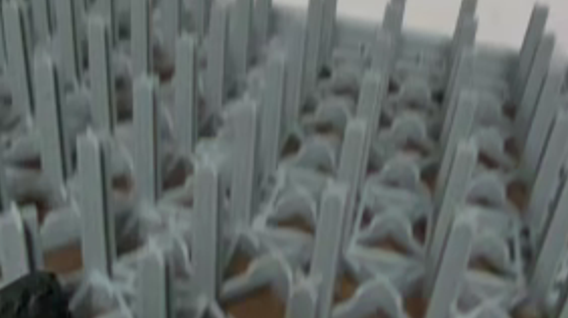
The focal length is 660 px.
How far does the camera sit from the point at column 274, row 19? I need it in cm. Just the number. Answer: 57
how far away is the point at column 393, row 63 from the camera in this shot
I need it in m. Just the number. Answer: 0.52
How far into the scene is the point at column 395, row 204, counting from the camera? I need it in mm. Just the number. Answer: 388
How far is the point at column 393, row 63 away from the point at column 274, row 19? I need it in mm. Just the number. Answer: 116
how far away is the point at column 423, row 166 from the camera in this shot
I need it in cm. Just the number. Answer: 42
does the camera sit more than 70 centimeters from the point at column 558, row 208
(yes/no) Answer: no
